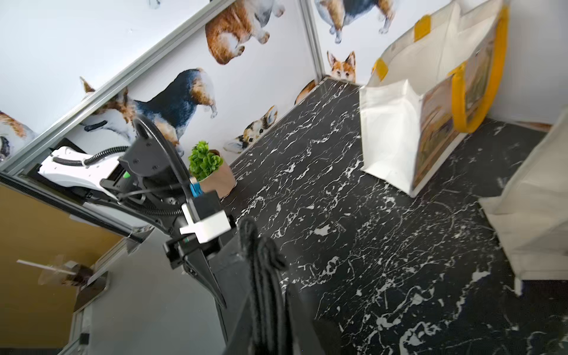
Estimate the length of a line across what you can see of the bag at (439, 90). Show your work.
Real size: about 24.1 cm
Edge pixels: (390, 45), (478, 125)
Size in the image = sqrt((478 - 390)^2 + (125 - 45)^2) = 119 px
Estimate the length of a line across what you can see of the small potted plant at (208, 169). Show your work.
Real size: about 18.8 cm
Edge pixels: (193, 147), (227, 194)
Size in the image = sqrt((227 - 193)^2 + (194 - 147)^2) = 58 px
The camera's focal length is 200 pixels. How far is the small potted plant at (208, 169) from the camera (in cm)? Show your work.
Distance = focal length * real size / size in the image = 200 * 18.8 / 58 = 64.8 cm
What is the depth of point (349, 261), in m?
0.446
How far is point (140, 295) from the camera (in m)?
0.639
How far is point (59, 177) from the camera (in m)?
0.345
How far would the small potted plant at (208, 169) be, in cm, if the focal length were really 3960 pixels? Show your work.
Distance = focal length * real size / size in the image = 3960 * 18.8 / 58 = 1283.6 cm
